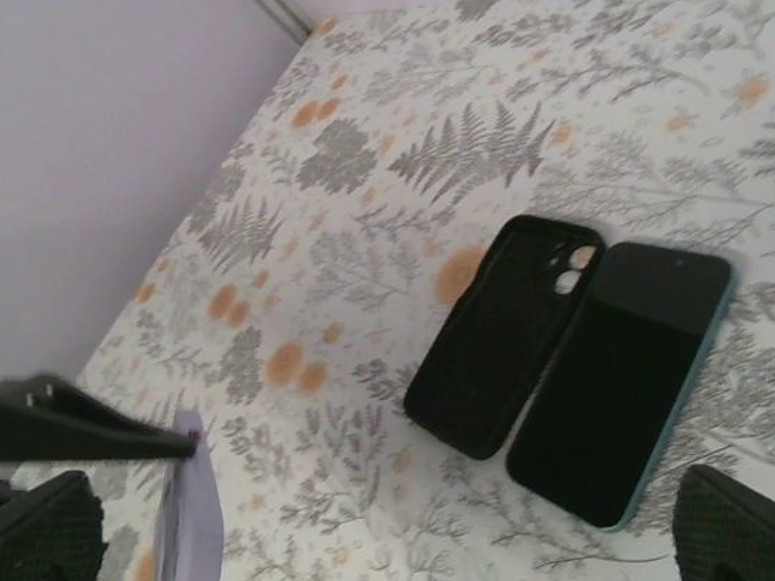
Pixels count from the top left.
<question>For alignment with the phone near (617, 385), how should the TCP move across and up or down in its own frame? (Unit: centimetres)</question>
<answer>right 11 cm, down 10 cm</answer>
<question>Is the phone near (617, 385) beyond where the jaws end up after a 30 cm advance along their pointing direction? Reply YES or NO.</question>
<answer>NO</answer>
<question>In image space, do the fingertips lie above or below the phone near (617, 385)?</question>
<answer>below</answer>
